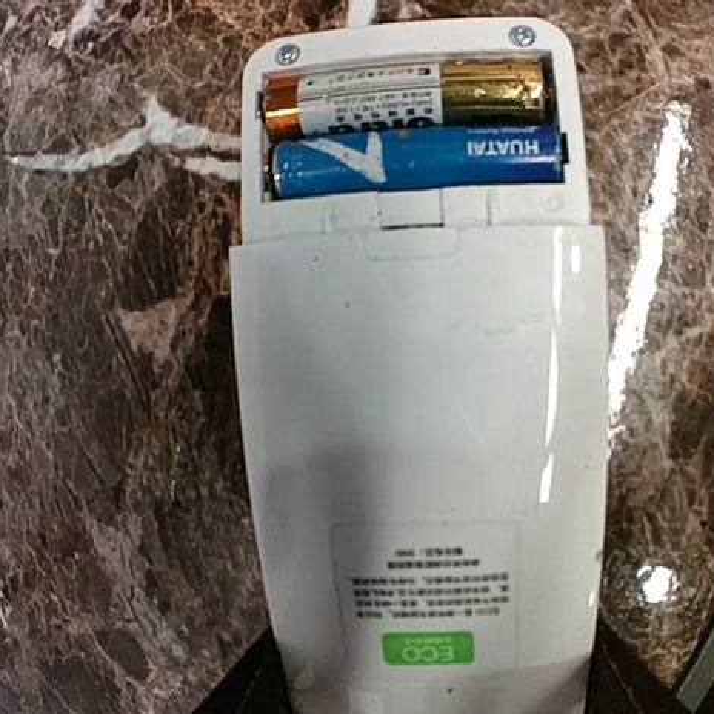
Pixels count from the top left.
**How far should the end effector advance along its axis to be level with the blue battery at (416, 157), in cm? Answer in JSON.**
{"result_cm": 1.3}

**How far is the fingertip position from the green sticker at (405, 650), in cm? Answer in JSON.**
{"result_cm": 2.0}

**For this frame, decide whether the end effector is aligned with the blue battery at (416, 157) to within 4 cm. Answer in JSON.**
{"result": false}

